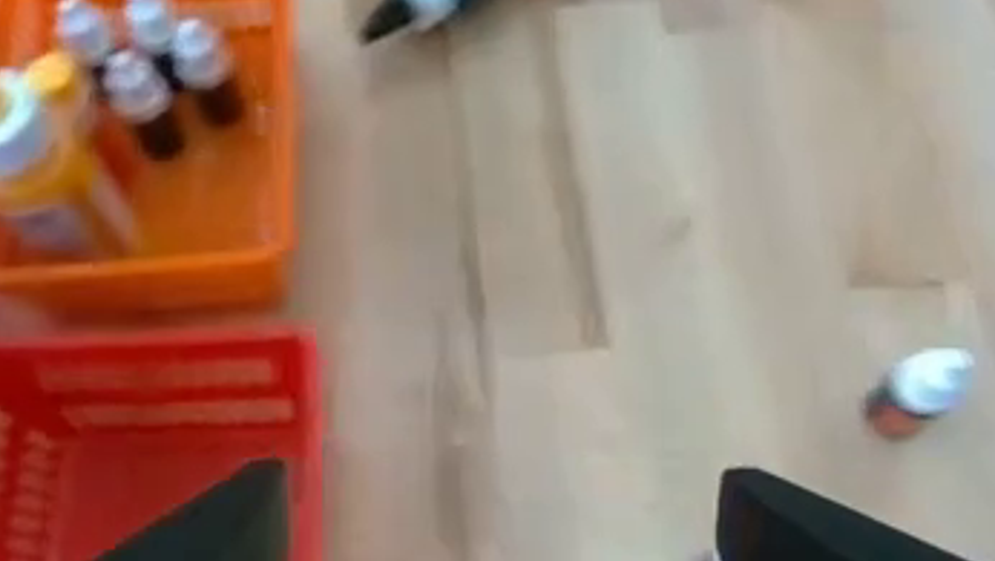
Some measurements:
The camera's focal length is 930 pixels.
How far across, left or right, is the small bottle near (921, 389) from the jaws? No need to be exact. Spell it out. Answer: Right fourteen centimetres
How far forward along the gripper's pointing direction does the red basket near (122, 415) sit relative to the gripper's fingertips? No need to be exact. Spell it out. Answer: Nineteen centimetres
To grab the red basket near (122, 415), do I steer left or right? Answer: Left
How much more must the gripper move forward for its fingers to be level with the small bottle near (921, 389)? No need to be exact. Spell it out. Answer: Sixteen centimetres
